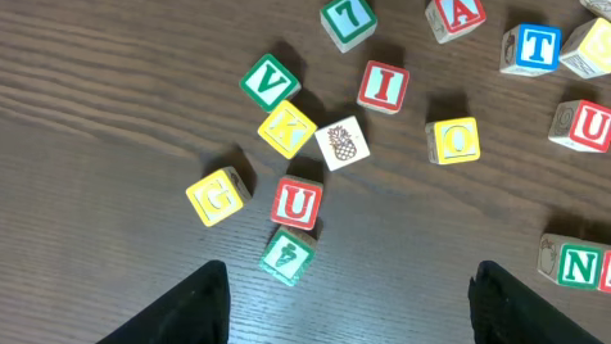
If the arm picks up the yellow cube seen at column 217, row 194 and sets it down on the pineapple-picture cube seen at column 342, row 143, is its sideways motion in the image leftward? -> no
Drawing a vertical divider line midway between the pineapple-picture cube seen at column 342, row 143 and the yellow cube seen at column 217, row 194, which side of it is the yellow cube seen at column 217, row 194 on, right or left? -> left
